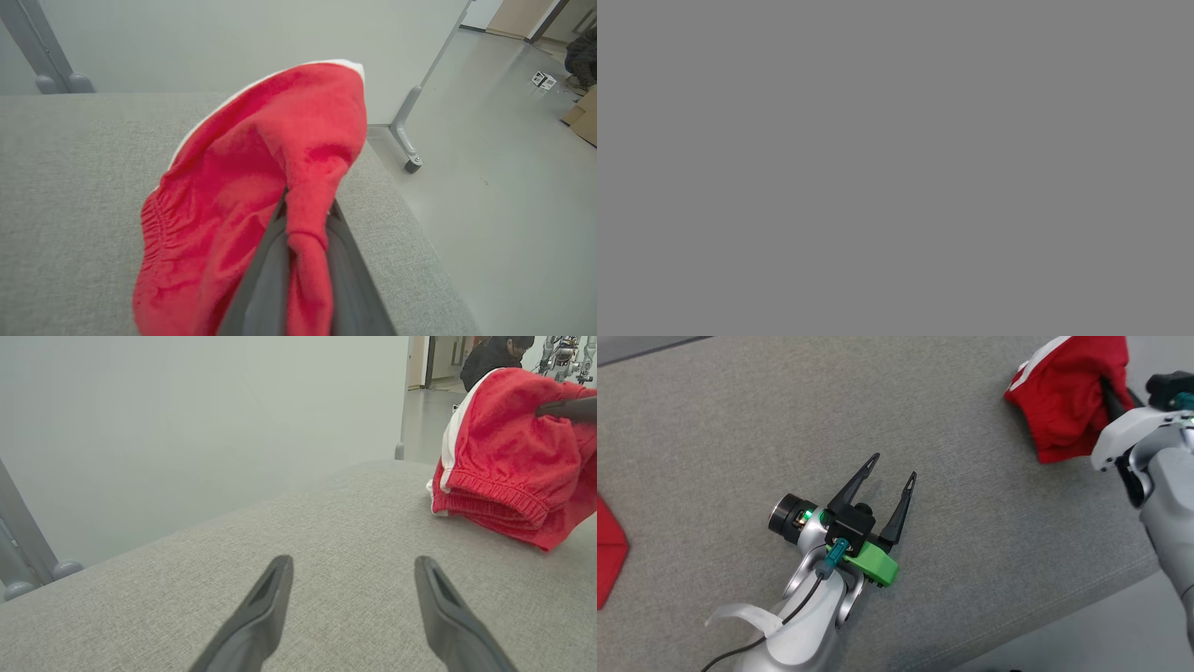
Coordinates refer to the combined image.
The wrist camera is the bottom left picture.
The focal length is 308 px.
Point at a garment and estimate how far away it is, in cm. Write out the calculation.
Position in the image: (520, 465)
Opposite edges: (514, 537), (565, 383)
Size in pixels = √((565 - 514)² + (537 - 383)²) = 162 px
Physical size ≈ 13.7 cm
Depth = focal length · physical size / size in pixels = 308 · 13.7 / 162 = 26.0 cm
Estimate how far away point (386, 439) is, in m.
1.014
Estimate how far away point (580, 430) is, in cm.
24.9
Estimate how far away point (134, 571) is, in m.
0.258
